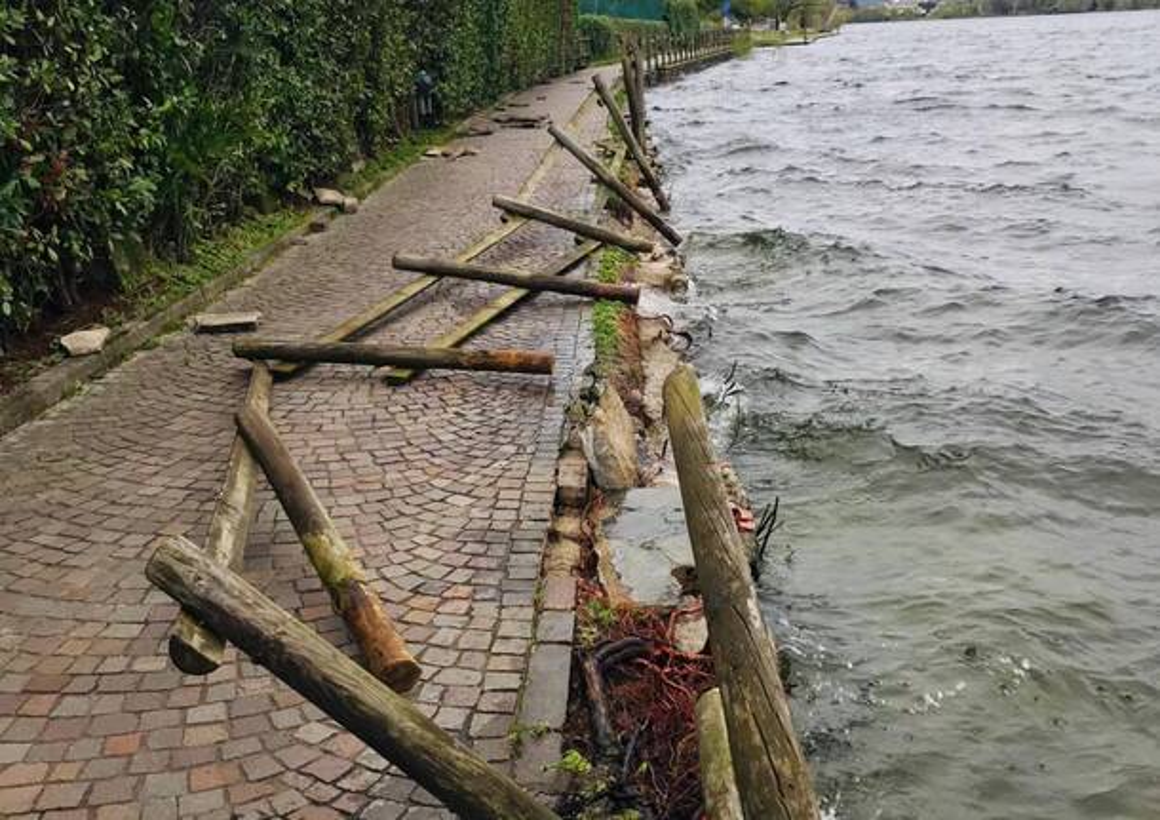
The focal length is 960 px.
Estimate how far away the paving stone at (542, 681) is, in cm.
419.5
